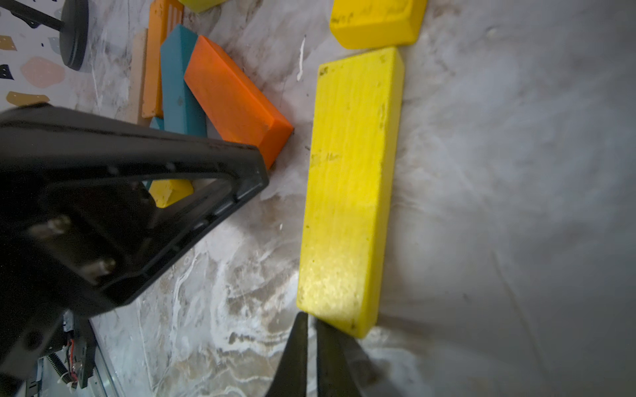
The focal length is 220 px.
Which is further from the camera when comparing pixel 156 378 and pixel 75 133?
pixel 156 378

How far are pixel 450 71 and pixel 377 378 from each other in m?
0.10

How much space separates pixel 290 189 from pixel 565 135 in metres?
0.09

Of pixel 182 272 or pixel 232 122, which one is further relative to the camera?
pixel 182 272

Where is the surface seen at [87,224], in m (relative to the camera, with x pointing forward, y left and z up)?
(0.075, 0.076, -0.009)

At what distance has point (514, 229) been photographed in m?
0.06

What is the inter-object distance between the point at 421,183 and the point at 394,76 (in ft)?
0.11

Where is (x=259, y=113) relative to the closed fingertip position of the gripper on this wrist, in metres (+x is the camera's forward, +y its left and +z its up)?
(0.008, 0.026, 0.087)

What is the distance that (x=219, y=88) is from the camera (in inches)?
4.81

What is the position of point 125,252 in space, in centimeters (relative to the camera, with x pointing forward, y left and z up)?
(8.4, 7.1, -2.0)

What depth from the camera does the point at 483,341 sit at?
6.5 cm

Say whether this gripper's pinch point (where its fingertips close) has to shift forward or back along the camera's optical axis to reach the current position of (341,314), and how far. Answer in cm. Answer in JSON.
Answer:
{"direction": "back", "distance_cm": 1.9}

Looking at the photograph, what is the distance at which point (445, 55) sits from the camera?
0.238 ft

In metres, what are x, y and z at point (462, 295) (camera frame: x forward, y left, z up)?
(0.069, -0.046, -0.028)

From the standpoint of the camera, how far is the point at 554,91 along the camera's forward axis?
0.06 m

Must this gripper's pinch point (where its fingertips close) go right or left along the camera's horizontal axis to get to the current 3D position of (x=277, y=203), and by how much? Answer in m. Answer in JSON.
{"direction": "left", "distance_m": 0.019}

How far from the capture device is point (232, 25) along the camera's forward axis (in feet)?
0.46

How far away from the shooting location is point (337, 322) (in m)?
0.08

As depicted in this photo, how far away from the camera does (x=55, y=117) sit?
0.240 feet

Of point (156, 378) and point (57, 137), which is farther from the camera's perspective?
point (156, 378)

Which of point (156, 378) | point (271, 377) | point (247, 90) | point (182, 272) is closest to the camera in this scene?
point (271, 377)

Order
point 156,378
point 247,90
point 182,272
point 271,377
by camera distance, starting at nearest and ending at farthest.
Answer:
1. point 271,377
2. point 247,90
3. point 182,272
4. point 156,378

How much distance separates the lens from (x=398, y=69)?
0.236 feet

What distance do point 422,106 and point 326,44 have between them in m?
0.05

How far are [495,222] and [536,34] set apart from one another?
0.161ft

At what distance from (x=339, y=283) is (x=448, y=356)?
40 millimetres

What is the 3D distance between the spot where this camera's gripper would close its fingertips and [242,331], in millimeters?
56
